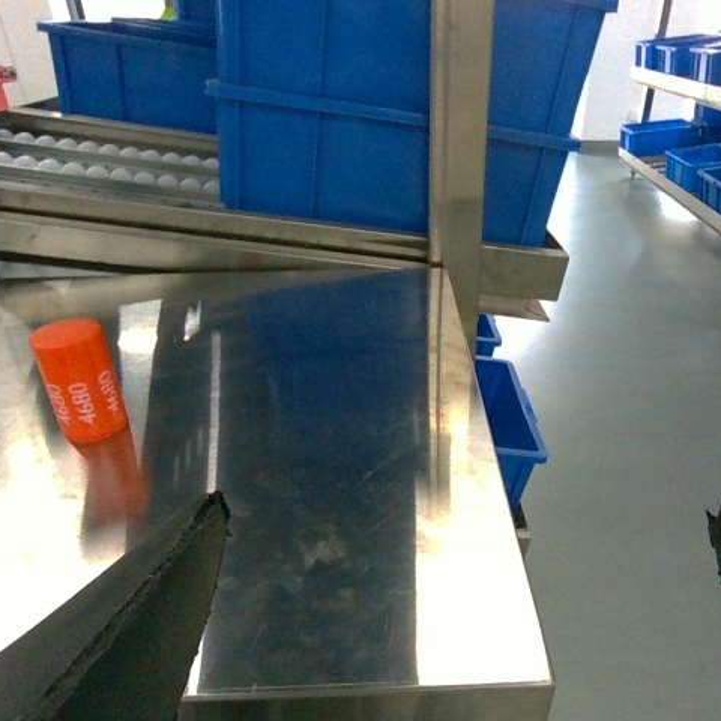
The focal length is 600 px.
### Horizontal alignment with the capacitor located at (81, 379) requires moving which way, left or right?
left

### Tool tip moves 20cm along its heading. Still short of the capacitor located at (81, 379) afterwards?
Yes

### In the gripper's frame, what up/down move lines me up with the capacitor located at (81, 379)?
Down 14.7cm

